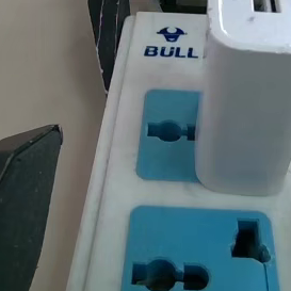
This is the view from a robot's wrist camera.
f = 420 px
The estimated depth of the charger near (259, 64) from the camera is 81 millimetres.
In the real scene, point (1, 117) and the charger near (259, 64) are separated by 116 millimetres, point to point.
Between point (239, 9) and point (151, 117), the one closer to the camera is point (239, 9).
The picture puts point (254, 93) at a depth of 86 millimetres.
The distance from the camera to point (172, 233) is 97 millimetres.
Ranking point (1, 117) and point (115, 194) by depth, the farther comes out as point (1, 117).
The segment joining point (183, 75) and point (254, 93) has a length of 52 millimetres.
